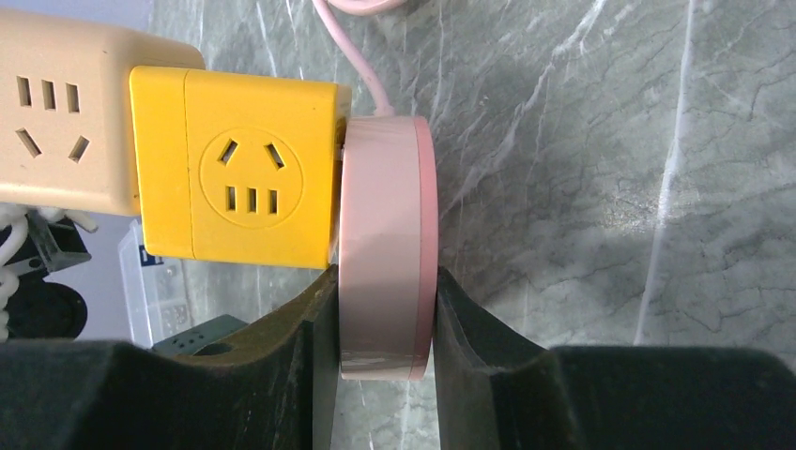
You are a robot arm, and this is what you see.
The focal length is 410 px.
the yellow cube adapter width - 5.8 cm
the yellow cube adapter depth (from camera) - 11.5 cm
